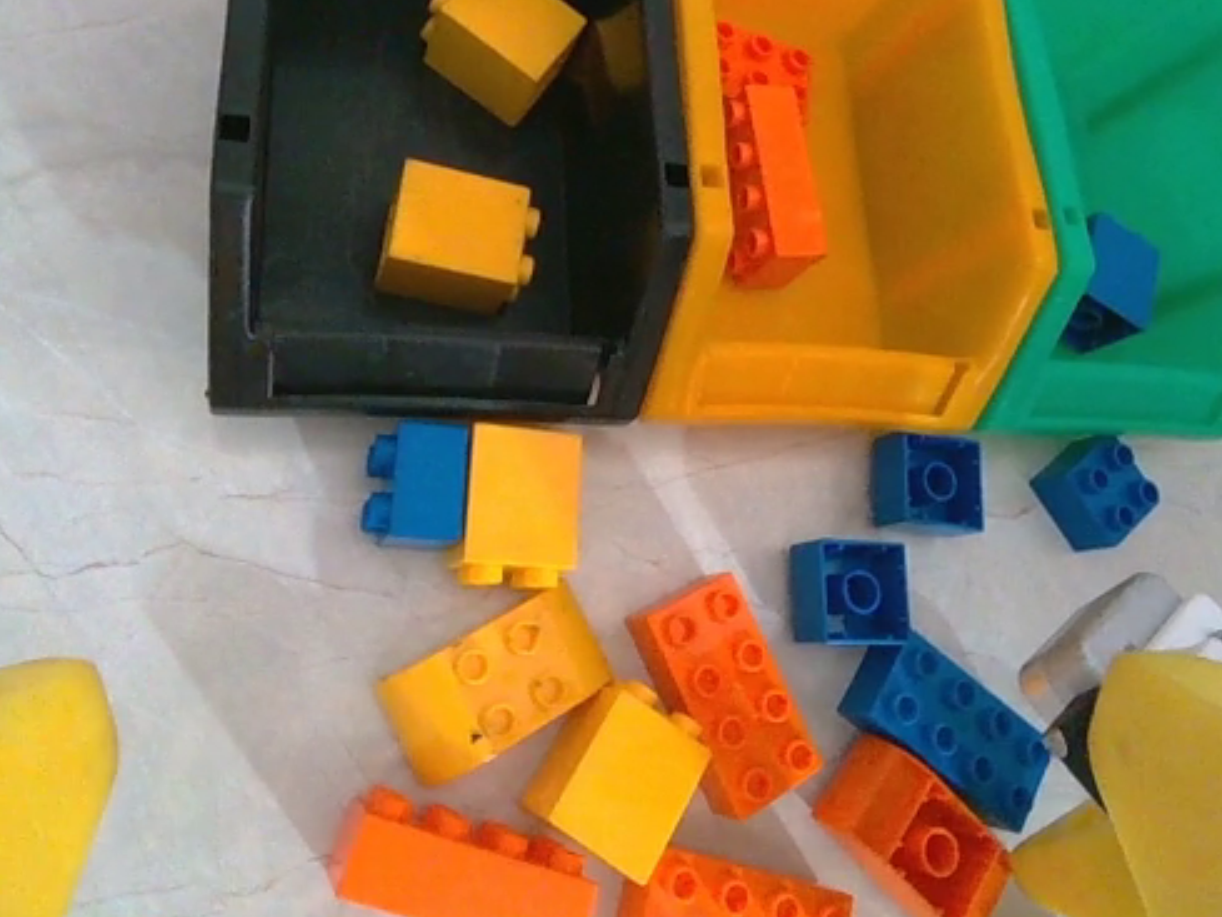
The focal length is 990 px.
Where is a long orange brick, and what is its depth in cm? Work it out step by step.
Pixel: (888, 808)
Endpoints: (874, 879), (959, 798)
Size in the image = √((959 - 874)² + (879 - 798)²) = 117 px
Actual size ≈ 3.5 cm
Distance from the camera = focal length · actual size / size in the image = 990 · 3.5 / 117 = 29.6 cm
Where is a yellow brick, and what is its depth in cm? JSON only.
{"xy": [498, 33], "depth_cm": 31.0}
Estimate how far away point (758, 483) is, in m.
0.33
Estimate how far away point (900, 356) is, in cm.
31.0
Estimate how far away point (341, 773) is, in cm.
26.5
